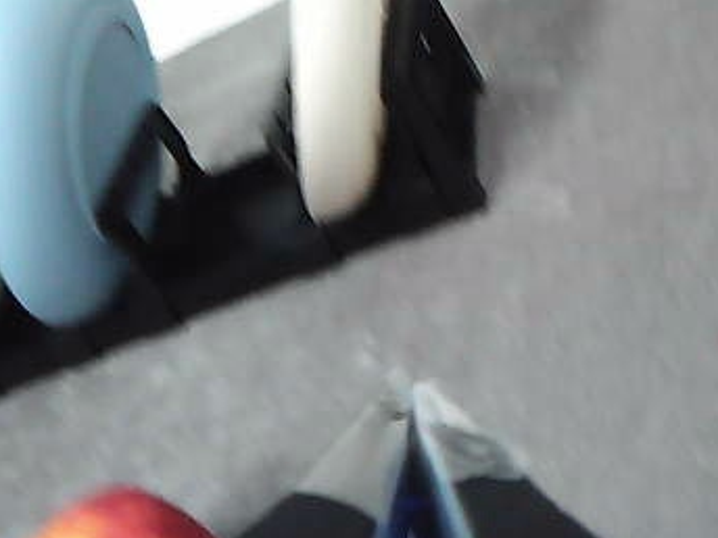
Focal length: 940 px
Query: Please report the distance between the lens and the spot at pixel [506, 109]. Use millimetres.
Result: 488 millimetres
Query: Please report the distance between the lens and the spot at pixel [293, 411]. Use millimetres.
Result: 409 millimetres
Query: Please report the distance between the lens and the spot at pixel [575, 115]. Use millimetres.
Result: 450 millimetres
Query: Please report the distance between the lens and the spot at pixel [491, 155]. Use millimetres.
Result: 465 millimetres
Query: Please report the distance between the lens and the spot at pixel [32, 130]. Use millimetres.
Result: 418 millimetres
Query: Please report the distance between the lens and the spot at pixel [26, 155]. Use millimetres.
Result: 417 millimetres
